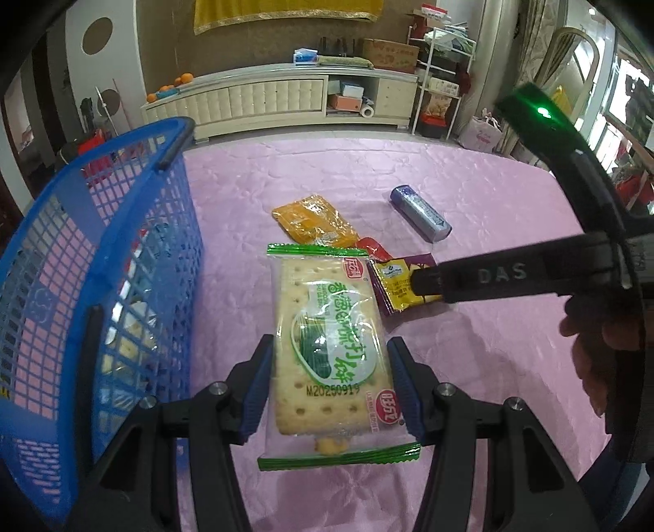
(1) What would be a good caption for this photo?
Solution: A gripper reaches toward a packet of crackers on a pink-covered table beside a blue basket.
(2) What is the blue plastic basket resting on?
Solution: The blue basket is on a table covered with a pink cloth.
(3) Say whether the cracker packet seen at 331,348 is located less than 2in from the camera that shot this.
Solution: No
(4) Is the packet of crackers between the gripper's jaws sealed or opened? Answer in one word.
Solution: Sealed
